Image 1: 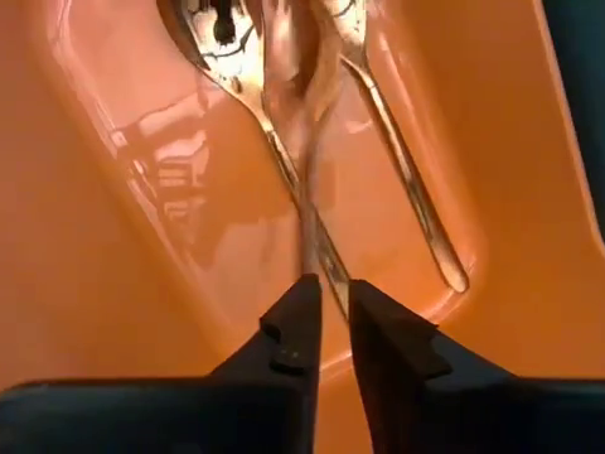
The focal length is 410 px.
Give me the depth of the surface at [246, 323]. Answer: Roughly 21.8 cm.
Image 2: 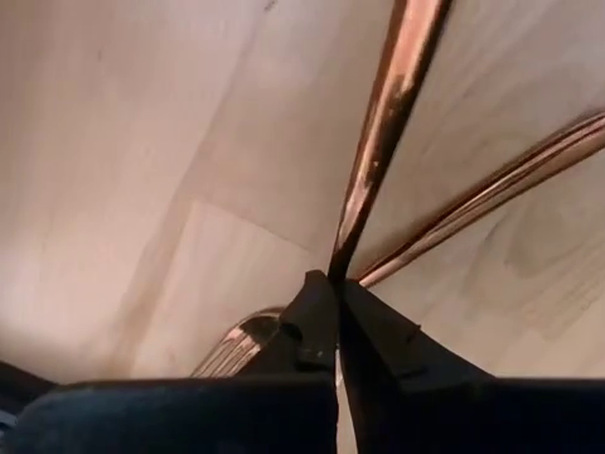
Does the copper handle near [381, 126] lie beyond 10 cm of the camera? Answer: yes
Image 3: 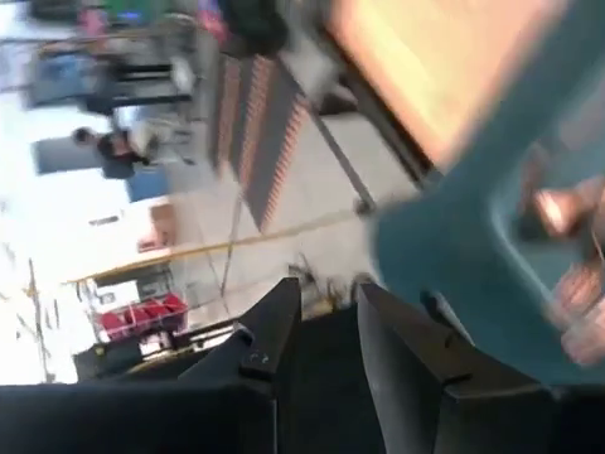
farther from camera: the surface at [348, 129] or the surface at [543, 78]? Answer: It's the surface at [348, 129].
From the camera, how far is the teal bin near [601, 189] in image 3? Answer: 27.2 cm or so.
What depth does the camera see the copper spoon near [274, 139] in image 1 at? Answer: 19.9 cm, roughly.
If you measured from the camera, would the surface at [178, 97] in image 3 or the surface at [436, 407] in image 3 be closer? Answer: Pretty sure it's the surface at [436, 407] in image 3.
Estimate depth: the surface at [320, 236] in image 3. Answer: That's 250.0 cm.
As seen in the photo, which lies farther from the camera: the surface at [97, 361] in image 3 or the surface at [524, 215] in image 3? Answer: Probably the surface at [97, 361] in image 3.
